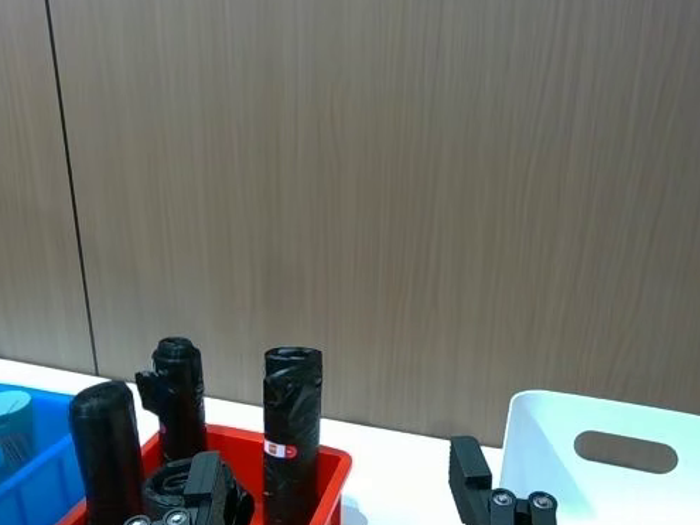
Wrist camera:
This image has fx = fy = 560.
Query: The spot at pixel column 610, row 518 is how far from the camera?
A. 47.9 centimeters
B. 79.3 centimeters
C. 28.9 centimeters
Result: A
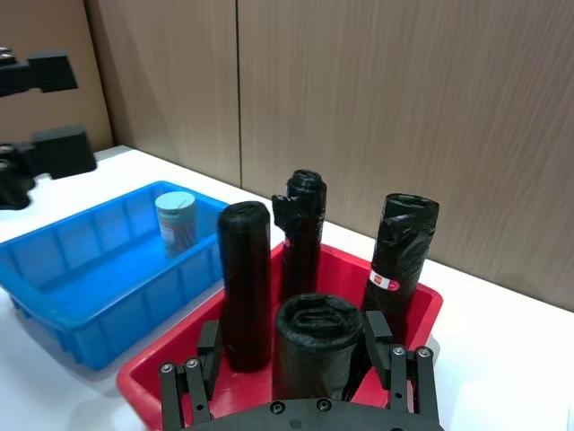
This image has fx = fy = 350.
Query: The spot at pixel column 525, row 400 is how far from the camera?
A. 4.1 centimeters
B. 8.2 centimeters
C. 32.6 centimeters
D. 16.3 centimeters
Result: C
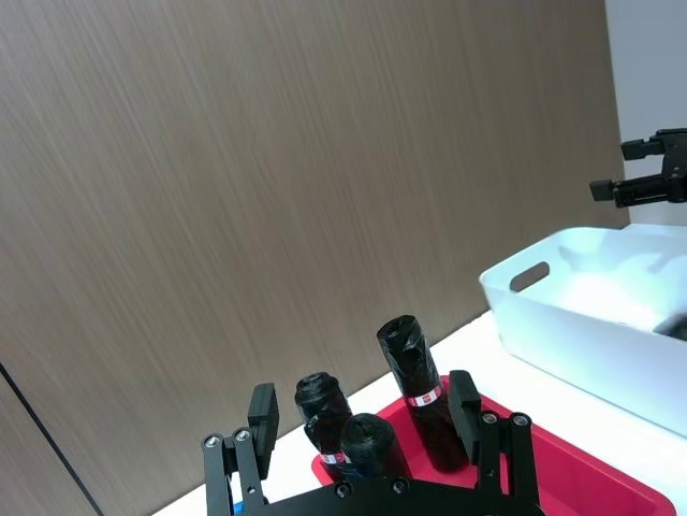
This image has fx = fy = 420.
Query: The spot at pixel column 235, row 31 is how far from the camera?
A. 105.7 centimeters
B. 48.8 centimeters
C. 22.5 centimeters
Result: B
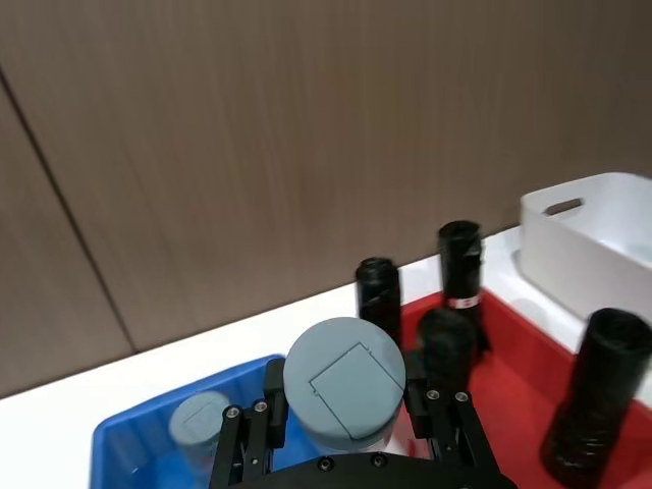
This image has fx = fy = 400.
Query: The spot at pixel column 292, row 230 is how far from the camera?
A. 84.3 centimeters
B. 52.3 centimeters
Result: B
